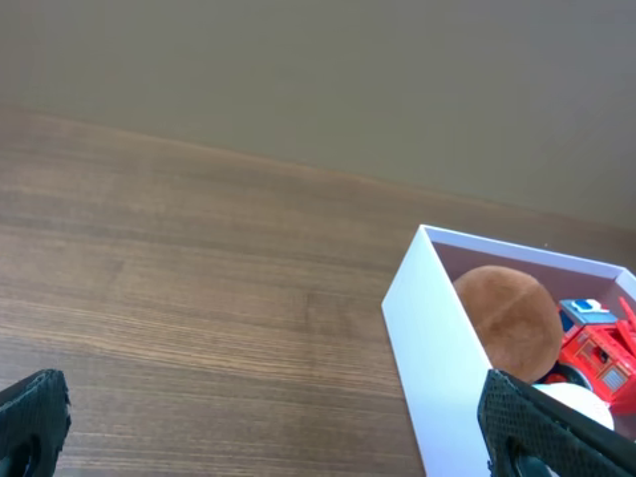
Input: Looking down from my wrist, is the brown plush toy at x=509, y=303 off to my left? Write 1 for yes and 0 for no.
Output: 0
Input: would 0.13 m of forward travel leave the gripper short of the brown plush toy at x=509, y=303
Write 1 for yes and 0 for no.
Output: 1
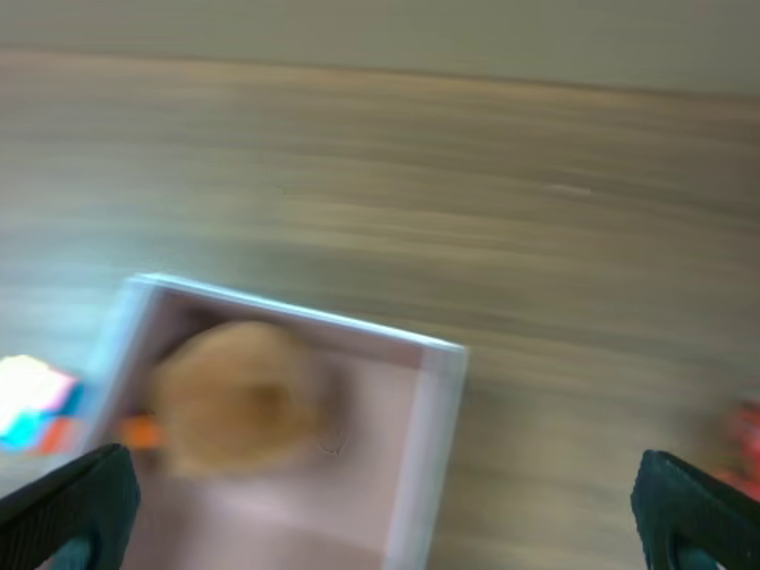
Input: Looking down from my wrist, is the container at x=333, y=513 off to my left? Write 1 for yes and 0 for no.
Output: 1
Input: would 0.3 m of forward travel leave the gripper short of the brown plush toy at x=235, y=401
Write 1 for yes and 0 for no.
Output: 0
